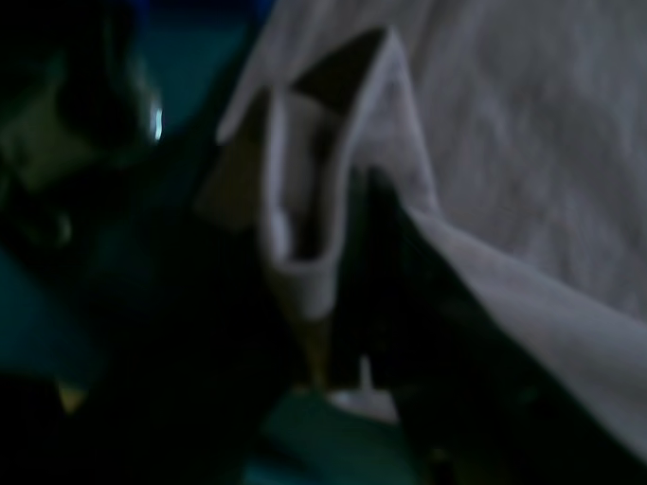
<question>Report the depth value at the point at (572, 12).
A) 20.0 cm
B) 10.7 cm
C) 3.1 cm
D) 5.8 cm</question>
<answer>A) 20.0 cm</answer>
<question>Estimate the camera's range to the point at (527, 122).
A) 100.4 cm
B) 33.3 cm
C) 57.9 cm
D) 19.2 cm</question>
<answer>D) 19.2 cm</answer>
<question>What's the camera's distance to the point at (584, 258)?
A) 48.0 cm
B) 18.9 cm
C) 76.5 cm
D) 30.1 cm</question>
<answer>B) 18.9 cm</answer>
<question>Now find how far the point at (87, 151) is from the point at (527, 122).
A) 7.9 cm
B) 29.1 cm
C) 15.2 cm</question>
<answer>C) 15.2 cm</answer>
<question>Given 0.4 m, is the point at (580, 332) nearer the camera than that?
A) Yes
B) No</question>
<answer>A) Yes</answer>
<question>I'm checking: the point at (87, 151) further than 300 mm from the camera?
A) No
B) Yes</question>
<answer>A) No</answer>
